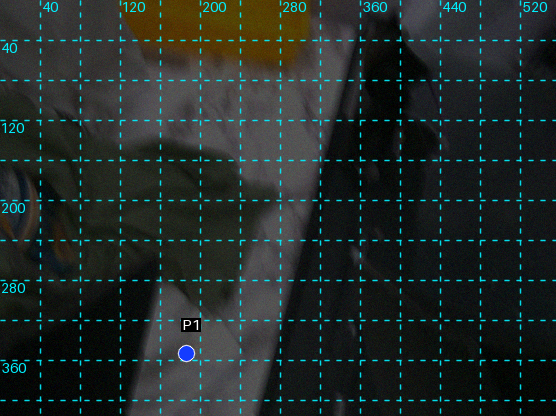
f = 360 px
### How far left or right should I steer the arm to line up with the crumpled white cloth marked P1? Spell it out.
Three inches left

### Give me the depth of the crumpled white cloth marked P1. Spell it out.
Thirteen inches

